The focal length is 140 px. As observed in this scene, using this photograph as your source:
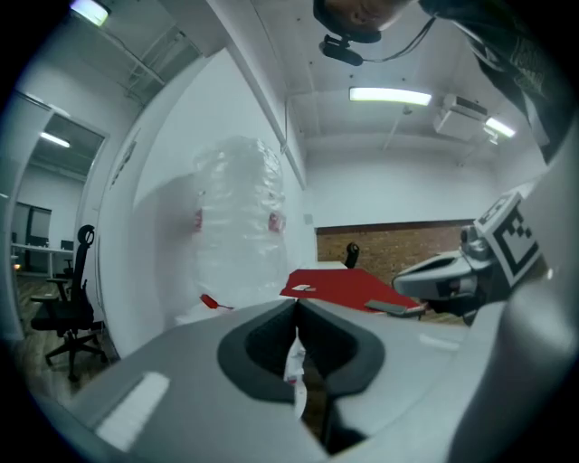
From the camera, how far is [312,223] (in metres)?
2.26

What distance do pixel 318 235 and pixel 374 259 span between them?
1051mm

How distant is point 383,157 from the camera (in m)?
2.07

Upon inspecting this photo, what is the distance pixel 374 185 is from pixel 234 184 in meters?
2.46

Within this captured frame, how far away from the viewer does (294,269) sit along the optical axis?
4.945ft

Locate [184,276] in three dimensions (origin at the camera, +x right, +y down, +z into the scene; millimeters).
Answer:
(-309, 130, 325)

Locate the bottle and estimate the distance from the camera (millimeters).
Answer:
[241,225], 285 millimeters

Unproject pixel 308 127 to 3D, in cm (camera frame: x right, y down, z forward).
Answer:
(27.1, -166.0, 186.7)

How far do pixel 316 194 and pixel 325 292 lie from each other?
1854mm

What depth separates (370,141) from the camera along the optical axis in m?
2.00

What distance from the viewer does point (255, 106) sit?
0.72 metres

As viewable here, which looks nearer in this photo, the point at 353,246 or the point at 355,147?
the point at 353,246

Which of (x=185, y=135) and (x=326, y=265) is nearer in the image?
(x=185, y=135)

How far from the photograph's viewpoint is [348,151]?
2.23 metres

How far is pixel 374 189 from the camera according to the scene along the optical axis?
6.758 feet

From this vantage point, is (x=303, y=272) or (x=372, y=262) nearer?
(x=303, y=272)

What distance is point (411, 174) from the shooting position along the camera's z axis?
6.262ft

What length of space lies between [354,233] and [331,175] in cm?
108.8
